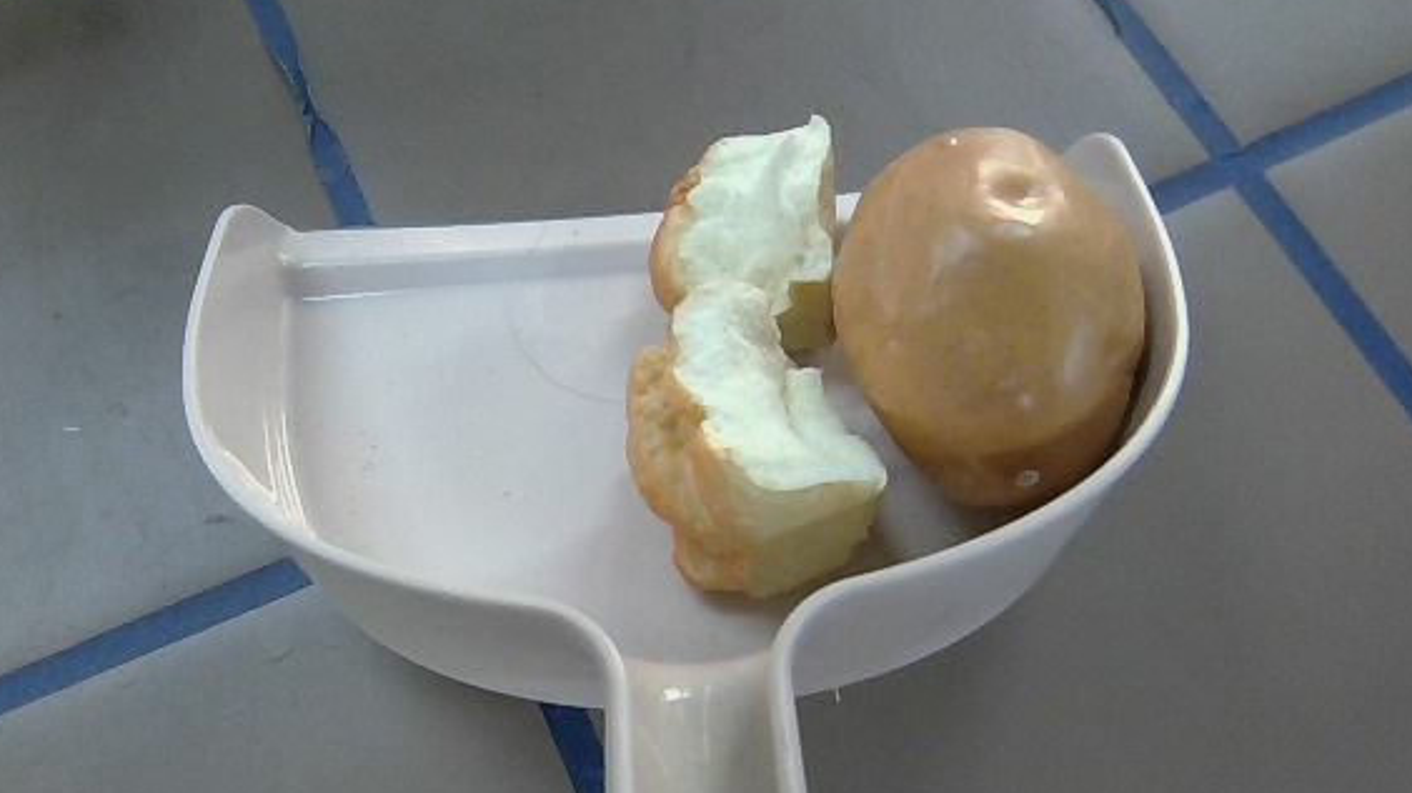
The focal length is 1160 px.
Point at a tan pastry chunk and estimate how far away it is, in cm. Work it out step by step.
Position in the image: (749, 464)
Edge pixels: (651, 506), (822, 388)
Span in pixels = √((822 - 651)² + (506 - 388)²) = 208 px
True span ≈ 4.1 cm
Distance from the camera = focal length · true span / span in pixels = 1160 · 4.1 / 208 = 22.9 cm
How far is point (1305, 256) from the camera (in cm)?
33.7
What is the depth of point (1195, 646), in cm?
29.6
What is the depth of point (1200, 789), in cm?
28.3
